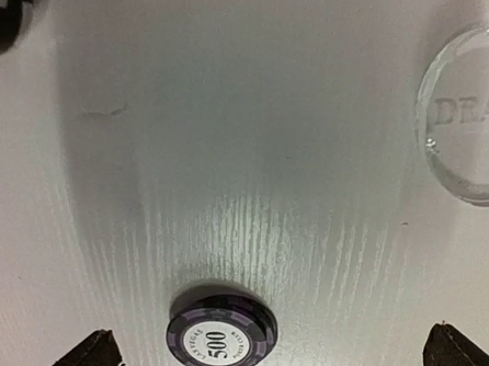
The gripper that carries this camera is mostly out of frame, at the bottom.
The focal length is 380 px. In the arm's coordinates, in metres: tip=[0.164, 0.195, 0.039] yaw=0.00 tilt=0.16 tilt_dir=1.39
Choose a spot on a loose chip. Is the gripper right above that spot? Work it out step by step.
Loose chip: pixel (220, 334)
Going straight down, the gripper lands at: (266, 270)
Error right in the image ≈ -0.018 m
Error up in the image ≈ -0.024 m
Image right, in the arm's axes = (cos(yaw), sin(yaw)) = (cos(0.00), sin(0.00)) = (1.000, 0.000)
Image up, in the arm's axes = (-sin(yaw), cos(yaw)) = (0.000, 1.000)
Move = error right * image right + error up * image up = -0.018 * (1.000, 0.000) + (-0.024) * (0.000, 1.000) = (-0.018, -0.024) m
Target = tip + move = (0.164, 0.195) + (-0.018, -0.024) = (0.146, 0.171) m
Length of the move = sqrt((-0.018)^2 + (-0.024)^2) = 0.030 m
Lined up (within 0.02 m)? 0.030 >= 0.02, so no
